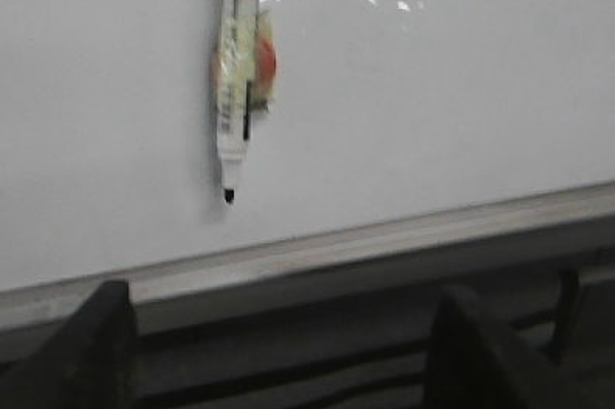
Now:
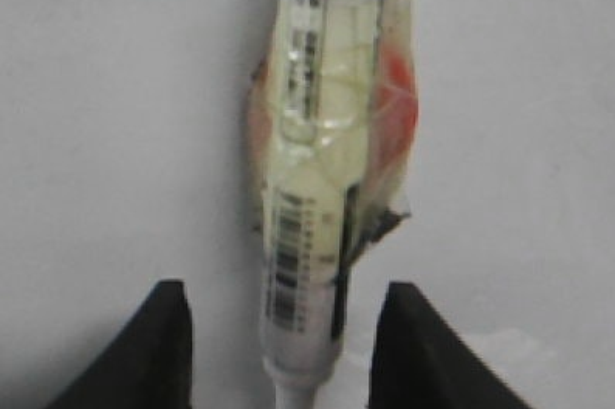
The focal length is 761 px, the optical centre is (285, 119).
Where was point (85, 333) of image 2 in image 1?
[145, 163]
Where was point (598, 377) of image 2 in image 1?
[367, 189]
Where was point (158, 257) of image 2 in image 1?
[176, 130]
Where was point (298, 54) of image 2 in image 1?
[229, 33]
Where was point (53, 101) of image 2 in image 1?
[136, 63]
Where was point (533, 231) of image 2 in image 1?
[330, 119]
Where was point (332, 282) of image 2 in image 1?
[243, 117]
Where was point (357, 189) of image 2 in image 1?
[251, 84]
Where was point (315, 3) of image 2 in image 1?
[234, 17]
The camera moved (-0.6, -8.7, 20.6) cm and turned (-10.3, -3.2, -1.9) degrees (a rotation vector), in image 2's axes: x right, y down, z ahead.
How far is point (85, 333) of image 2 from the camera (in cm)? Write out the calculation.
Match in image 1: (145, 163)
Lens distortion: small
With the camera's turn undone = (145, 163) rotated by (10.3, 3.2, 1.9) degrees = (189, 22)
Disparity in y = 22 - 333 = -311 px
Pixels from centre = 22 - 119 = -97 px
Depth = (focal length · move down - pixels from centre · move ahead) / disparity = (761 · (-8.7) - (-97) · 20.6) / (-311) = (-6620.7 - (-1998.2)) / (-311) = -4622.5 / (-311) = 14.9 cm
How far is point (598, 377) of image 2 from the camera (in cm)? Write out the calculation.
Match in image 1: (367, 189)
Lens distortion: small
With the camera's turn undone = (367, 189) rotated by (10.3, 3.2, 1.9) degrees = (410, 55)
Disparity in y = 55 - 377 = -322 px
Pixels from centre = 55 - 119 = -64 px
Depth = (focal length · move down - pixels from centre · move ahead) / disparity = (761 · (-8.7) - (-64) · 20.6) / (-322) = (-6620.7 - (-1318.4)) / (-322) = -5302.3 / (-322) = 16.5 cm
